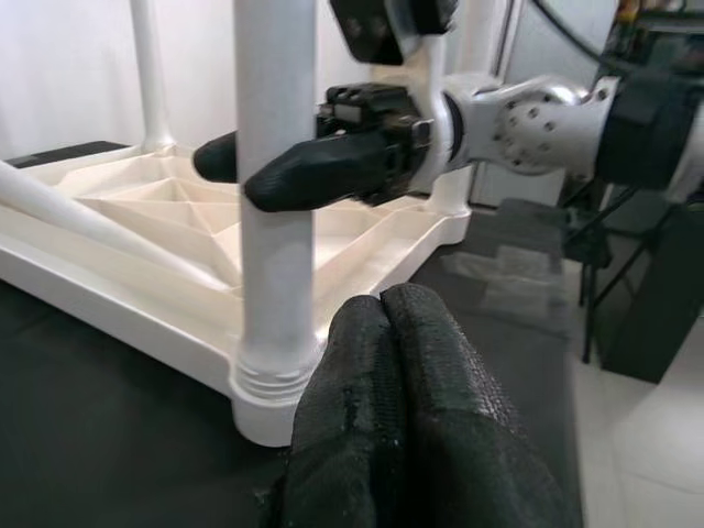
(1) I'm trying to figure out how much farther back the surface at (100, 184) is than the surface at (254, 336). Any idea in inches? Digits only.
Solution: 12.5
(2) I'm trying to figure out how much farther back the surface at (174, 352) is than the surface at (306, 165). Any idea in inches? Digits only.
Solution: 3.9
(3) I'm trying to figure out how much farther back the surface at (482, 23) is than the surface at (416, 167). Any idea in inches? Digits only.
Solution: 7.8
(4) Distance of the surface at (74, 461) from the lens in inches? Digits only.
Solution: 9.8
(5) Measure the straight-line distance from the surface at (254, 336) to the surface at (306, 165). Report lengths in inches. Digits only.
Solution: 4.1
(6) Give an estimate of the distance between the surface at (416, 167) and the surface at (482, 23). Report lengths in inches. Digits only.
Solution: 11.3
(7) What is the direct line distance between the surface at (174, 352) and the surface at (100, 184) in inches? Digits only.
Solution: 14.6
